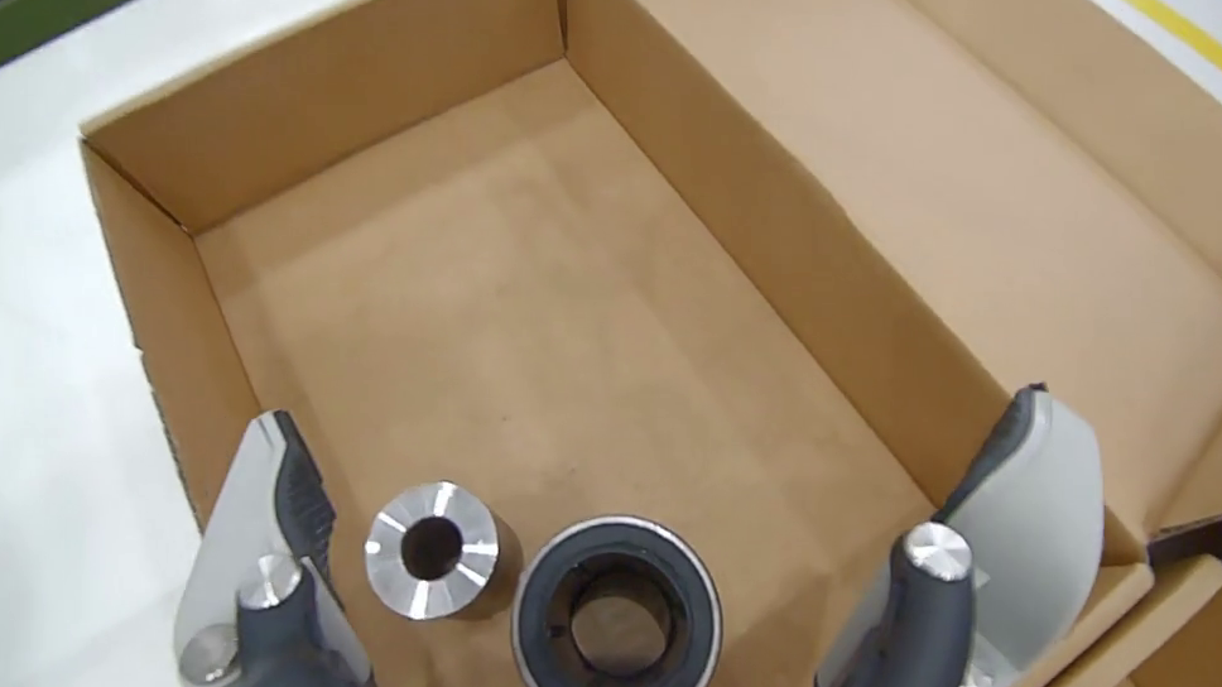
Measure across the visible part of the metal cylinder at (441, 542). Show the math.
True size ≈ 3.7 cm
Edge pixels: (437, 481), (446, 616)
Size in pixels = sqrt((446 - 437)^2 + (616 - 481)^2) = 135 px
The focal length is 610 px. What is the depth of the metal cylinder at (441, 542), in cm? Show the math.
Distance = focal length * true size / size in pixels = 610 * 3.7 / 135 = 16.7 cm
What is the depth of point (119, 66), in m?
0.330
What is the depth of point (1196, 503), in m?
0.151
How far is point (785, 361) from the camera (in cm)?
24.3
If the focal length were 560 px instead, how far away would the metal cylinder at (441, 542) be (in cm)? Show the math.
Distance = focal length * true size / size in pixels = 560 * 3.7 / 135 = 15.3 cm
